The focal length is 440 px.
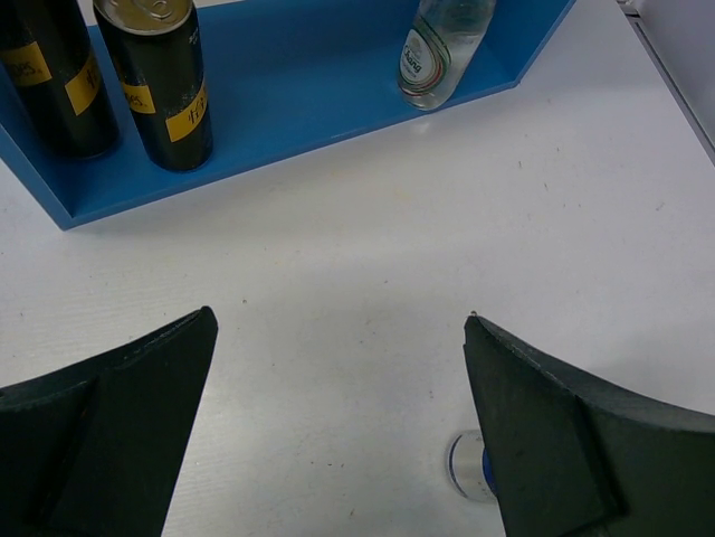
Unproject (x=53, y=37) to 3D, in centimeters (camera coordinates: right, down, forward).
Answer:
(-19.0, -14.6, 27.1)

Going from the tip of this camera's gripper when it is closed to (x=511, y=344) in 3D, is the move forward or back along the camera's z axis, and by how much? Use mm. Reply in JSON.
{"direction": "back", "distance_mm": 36}

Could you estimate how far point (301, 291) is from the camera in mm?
370

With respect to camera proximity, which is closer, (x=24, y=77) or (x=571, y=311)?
(x=24, y=77)

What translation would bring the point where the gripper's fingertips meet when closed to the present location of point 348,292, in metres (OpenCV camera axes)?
(-0.001, 0.001, 0.230)

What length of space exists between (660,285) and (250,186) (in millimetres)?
434

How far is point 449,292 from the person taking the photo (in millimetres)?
401

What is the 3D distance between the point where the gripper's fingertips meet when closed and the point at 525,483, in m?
0.07

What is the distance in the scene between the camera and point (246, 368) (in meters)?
0.34

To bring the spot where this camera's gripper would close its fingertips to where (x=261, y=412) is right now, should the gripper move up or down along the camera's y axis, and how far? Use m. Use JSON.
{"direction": "down", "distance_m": 0.088}

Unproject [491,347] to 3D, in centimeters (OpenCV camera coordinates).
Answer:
(3.8, 2.1, 12.1)

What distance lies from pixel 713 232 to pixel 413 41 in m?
0.42

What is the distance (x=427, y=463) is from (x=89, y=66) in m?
0.38

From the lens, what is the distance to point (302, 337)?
1.166 ft

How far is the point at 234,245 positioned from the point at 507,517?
0.31m

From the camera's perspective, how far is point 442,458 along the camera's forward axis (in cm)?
34.2

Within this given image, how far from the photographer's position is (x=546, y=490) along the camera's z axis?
86 mm

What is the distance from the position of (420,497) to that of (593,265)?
0.29 metres

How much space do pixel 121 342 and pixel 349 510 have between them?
0.21 meters

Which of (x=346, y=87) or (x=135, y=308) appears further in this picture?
(x=346, y=87)

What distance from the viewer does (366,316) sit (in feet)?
1.23

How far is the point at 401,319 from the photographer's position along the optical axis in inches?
14.99

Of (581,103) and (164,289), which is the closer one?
(164,289)

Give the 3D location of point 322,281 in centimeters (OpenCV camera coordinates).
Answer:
(-2.9, 0.9, 37.8)

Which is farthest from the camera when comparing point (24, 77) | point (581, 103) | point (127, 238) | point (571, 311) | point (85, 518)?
point (581, 103)

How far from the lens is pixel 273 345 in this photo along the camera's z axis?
348 millimetres

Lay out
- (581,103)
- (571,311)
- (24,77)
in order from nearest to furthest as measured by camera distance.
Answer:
(24,77) → (571,311) → (581,103)
